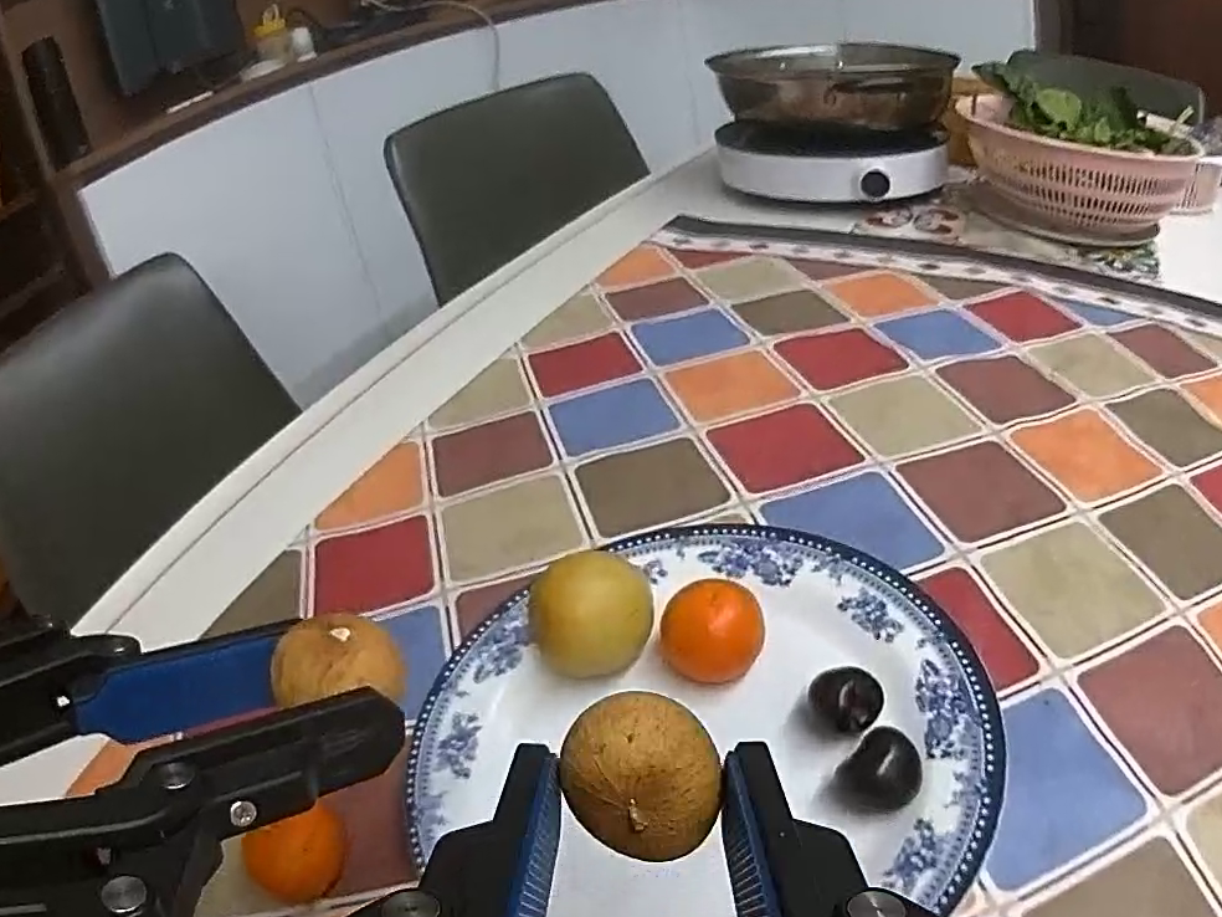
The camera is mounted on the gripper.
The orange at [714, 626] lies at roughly 28.1cm from the camera.
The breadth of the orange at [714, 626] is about 3.9cm.
